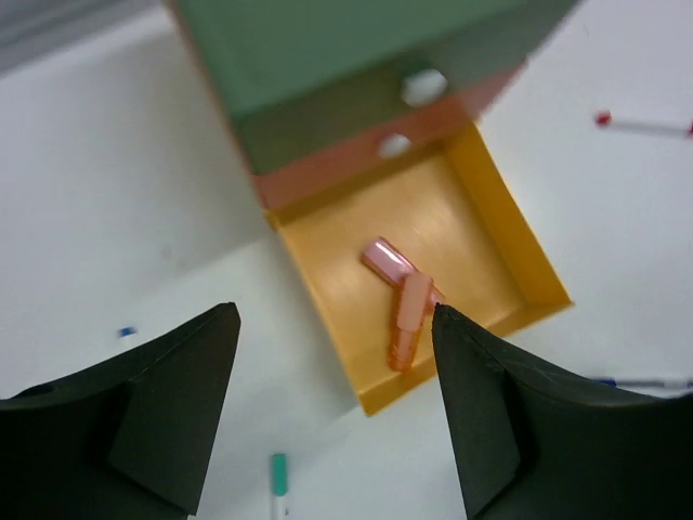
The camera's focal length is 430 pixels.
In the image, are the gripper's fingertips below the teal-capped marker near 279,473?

No.

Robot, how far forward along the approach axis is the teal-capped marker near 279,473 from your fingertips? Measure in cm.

Looks like 0.6cm.

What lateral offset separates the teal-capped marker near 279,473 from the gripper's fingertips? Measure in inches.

Roughly 2.0in to the left for the teal-capped marker near 279,473.

